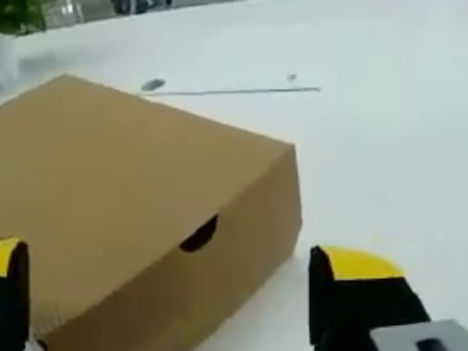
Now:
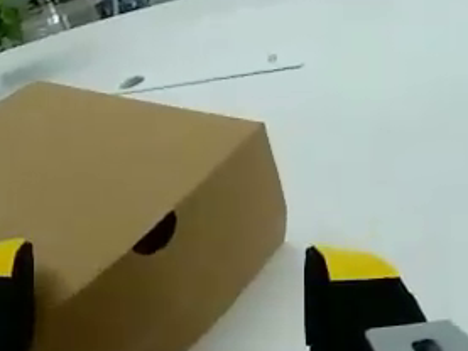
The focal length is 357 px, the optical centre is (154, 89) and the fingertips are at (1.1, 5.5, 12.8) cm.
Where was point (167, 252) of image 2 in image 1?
[201, 252]
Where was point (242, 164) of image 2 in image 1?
[272, 183]
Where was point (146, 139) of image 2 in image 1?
[181, 148]
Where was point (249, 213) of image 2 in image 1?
[268, 227]
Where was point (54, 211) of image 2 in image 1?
[86, 208]
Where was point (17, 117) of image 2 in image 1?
[46, 109]
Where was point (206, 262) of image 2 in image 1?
[229, 266]
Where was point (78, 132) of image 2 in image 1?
[112, 132]
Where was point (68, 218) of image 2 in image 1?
[99, 217]
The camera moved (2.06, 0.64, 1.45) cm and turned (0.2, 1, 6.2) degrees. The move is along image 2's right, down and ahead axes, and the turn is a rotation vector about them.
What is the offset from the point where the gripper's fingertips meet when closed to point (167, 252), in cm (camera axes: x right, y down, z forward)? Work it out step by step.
In image 1: (201, 252)
Lens distortion: too large to triangulate
Estimated depth ≈ 12.9 cm
Right of the camera ≈ 0.5 cm
Down from the camera ≈ 6.4 cm
From the fingertips = (right, down, depth) - fingertips = (0.5, 6.4, 12.9) - (1.1, 5.5, 12.8) = (-0.6, 0.9, 0.1) cm
Is that point where the fingertips would close? yes
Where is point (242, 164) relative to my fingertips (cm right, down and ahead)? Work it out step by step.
In image 1: (272, 183)
Lens distortion: too large to triangulate
Estimated depth ≈ 15.3 cm
Right of the camera ≈ 3.9 cm
Down from the camera ≈ 3.3 cm
From the fingertips = (right, down, depth) - fingertips = (3.9, 3.3, 15.3) - (1.1, 5.5, 12.8) = (2.8, -2.2, 2.5) cm
Is that point where the fingertips would close? no
